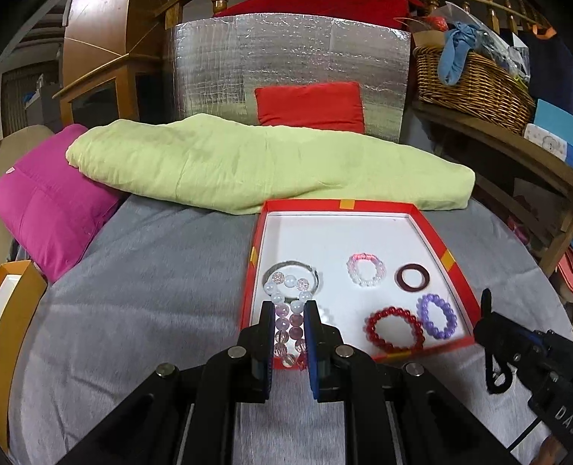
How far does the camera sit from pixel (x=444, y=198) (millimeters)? Roughly 397 millimetres from the viewpoint.
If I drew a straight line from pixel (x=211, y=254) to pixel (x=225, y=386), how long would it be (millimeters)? My estimate is 264 millimetres.
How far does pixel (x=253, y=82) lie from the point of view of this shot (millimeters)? Estimated at 769 millimetres.
